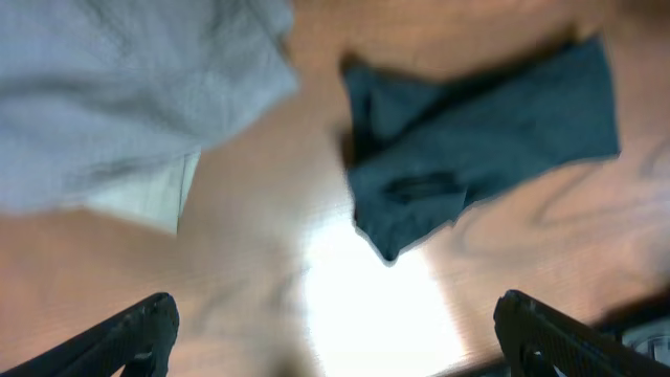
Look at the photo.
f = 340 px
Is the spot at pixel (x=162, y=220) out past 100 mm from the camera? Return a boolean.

True

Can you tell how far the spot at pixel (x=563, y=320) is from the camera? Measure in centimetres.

7.2

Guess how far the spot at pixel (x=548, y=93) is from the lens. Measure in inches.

12.2

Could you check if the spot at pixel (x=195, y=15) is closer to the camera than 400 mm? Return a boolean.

True

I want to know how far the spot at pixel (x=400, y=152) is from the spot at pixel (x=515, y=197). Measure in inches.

6.5

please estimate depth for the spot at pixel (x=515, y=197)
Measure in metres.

0.372

